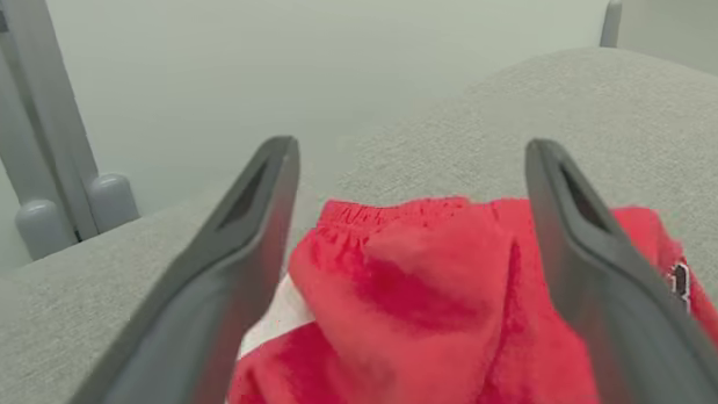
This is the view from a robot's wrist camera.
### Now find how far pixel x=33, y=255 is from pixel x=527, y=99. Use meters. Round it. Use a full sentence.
Measured point to point, pixel x=527, y=99 and pixel x=33, y=255 are 0.53 m apart.

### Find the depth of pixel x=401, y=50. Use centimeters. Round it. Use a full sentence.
The depth of pixel x=401, y=50 is 78 cm.

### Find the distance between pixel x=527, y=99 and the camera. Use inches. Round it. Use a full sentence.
From the lens, pixel x=527, y=99 is about 18 in away.

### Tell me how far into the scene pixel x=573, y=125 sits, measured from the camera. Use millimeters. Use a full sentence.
Pixel x=573, y=125 sits 428 mm from the camera.

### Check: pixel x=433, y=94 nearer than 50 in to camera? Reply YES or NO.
YES

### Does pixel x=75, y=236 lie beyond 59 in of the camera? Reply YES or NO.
NO

